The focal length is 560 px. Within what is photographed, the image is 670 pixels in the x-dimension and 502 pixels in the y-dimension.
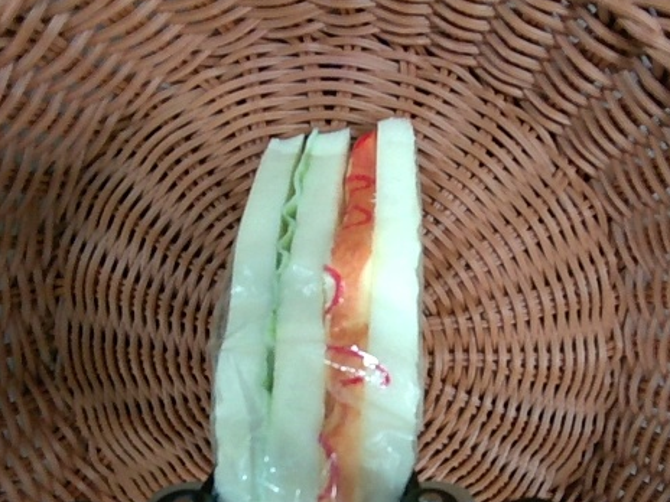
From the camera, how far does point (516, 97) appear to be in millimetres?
189

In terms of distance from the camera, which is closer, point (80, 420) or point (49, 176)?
point (49, 176)

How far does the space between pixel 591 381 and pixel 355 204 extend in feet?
0.388

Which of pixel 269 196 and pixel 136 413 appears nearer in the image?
pixel 269 196

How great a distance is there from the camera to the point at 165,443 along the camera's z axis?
223mm

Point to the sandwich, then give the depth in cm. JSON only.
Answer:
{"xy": [327, 331], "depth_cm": 13.3}

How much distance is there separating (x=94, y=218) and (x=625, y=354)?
0.663 ft

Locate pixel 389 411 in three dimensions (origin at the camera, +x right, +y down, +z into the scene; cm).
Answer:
(1.2, 3.7, 12.6)

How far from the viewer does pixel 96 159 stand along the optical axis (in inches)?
8.21

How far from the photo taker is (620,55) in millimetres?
157

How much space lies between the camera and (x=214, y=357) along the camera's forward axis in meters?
0.217

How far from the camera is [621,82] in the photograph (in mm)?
162

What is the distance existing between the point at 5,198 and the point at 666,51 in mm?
208

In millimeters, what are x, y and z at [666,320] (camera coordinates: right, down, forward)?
(112, 24, 180)

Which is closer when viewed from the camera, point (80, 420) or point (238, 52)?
point (238, 52)

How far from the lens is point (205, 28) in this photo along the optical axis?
0.621 feet

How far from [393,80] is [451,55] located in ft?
0.069

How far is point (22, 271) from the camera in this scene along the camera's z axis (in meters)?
0.211
